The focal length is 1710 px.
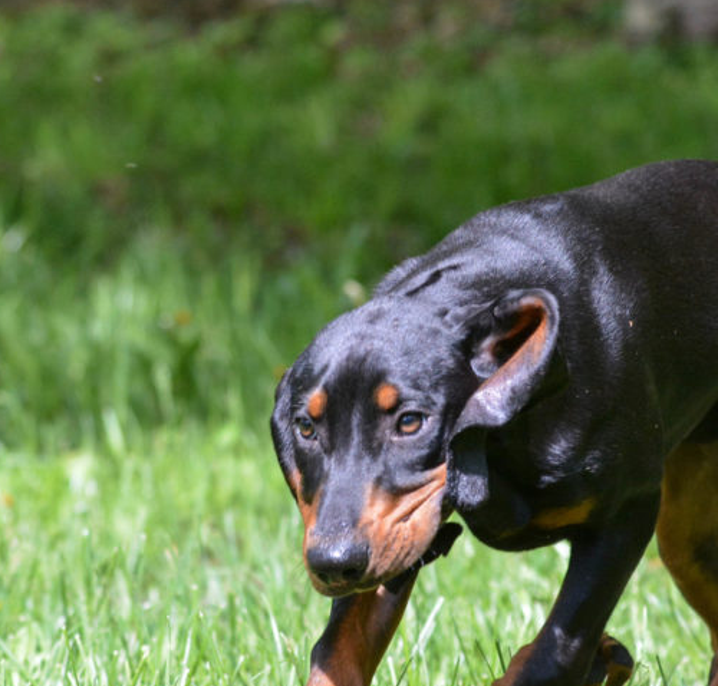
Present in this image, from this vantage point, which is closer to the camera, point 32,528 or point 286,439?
point 286,439

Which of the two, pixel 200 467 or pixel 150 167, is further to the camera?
pixel 150 167

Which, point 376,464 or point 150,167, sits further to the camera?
point 150,167

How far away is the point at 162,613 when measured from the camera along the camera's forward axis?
10.8 ft

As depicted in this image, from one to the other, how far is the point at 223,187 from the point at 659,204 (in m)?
4.64

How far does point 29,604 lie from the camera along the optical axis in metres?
3.49

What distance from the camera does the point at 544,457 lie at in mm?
2317

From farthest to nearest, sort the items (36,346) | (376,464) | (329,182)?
(329,182), (36,346), (376,464)

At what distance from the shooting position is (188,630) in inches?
120

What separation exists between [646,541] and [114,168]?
5.09 metres

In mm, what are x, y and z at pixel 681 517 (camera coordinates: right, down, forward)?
(578, 314, 3096)

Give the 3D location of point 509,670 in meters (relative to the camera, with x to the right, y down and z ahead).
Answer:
(0.21, 0.46, 2.39)

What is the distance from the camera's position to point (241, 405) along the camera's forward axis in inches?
200

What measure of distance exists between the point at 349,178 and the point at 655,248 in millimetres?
4593

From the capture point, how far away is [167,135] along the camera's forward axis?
25.4 feet

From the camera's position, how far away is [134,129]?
7.67 meters

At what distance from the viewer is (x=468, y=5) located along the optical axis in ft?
34.2

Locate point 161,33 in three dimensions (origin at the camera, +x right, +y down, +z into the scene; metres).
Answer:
(-1.13, -1.77, 9.74)

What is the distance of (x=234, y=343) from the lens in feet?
17.9

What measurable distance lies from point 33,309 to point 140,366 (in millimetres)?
555

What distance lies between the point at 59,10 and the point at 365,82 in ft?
7.13

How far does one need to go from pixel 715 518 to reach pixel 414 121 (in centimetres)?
494

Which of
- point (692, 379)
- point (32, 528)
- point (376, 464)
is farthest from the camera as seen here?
point (32, 528)
